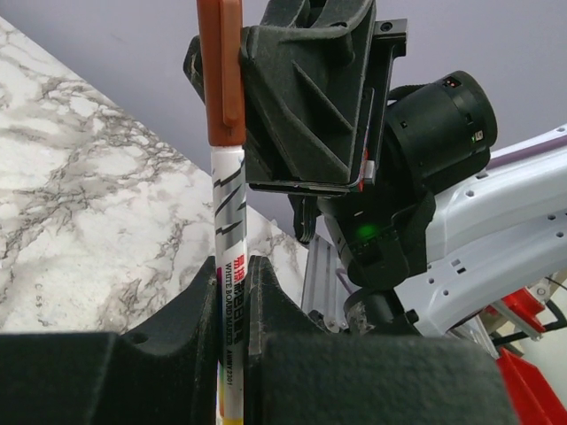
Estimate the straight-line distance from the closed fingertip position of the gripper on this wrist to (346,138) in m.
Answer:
0.071

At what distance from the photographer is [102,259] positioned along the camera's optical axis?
1.255 ft

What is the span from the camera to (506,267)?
372mm

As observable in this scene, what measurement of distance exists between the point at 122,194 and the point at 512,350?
2662mm

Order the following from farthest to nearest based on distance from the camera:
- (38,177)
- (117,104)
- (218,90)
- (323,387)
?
(117,104)
(38,177)
(218,90)
(323,387)

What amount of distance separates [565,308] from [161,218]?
2711 mm

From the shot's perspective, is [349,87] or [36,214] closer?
[349,87]

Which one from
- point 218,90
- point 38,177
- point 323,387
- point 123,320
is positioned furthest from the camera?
point 38,177

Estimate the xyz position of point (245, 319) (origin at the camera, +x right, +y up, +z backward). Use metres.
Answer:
(-0.009, -0.024, -0.085)

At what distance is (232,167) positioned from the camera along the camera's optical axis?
0.345 feet

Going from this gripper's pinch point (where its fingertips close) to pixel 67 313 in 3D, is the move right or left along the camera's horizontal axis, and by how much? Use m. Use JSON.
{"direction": "left", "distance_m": 0.169}

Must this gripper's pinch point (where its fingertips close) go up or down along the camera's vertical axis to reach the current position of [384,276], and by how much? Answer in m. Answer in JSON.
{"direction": "down", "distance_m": 0.029}

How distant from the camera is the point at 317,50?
15.7cm

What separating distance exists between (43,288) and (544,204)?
1.380 ft

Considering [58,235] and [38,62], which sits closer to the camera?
[58,235]

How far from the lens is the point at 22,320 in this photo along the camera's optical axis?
288 mm

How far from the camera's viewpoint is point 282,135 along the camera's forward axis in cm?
13.4

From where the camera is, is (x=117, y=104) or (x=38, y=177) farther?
(x=117, y=104)

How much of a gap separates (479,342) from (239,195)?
39.29 inches

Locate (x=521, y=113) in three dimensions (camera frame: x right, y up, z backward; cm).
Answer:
(35.7, 14.9, -60.3)

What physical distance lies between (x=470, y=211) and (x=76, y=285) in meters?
0.344

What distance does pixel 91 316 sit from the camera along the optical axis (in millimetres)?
332

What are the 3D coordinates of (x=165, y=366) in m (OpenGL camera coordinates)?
(-0.014, -0.018, -0.044)

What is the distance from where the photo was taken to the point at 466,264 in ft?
1.273

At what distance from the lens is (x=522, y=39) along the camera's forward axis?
561mm

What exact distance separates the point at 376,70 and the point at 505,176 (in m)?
0.170

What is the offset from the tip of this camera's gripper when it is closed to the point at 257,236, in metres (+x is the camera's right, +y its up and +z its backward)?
(-0.025, -0.019, -0.466)
